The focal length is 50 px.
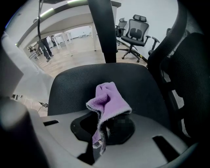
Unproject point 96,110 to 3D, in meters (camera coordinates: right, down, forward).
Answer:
(-0.015, 0.049, 0.082)

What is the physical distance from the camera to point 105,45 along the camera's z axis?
0.146 meters

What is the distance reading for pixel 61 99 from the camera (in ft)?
0.354

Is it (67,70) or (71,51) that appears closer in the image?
(67,70)

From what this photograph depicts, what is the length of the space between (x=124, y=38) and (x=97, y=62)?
2.435 feet

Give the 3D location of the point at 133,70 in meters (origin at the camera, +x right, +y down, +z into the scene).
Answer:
(0.105, -0.047, 0.168)

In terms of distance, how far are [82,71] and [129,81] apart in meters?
0.151

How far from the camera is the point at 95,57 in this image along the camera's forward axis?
3.414 ft

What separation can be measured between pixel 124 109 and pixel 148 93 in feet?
0.416

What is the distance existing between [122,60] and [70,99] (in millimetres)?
1169

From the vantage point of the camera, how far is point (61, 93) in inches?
4.53

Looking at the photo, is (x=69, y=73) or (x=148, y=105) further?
(x=69, y=73)

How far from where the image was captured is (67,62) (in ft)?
3.218

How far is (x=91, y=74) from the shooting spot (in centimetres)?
14.5

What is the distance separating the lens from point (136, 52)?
1.137 meters

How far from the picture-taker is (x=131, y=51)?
1.030 metres

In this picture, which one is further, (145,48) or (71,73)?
(145,48)

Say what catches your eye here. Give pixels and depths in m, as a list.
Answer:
- purple cloth [110, 102]: 0.094 m
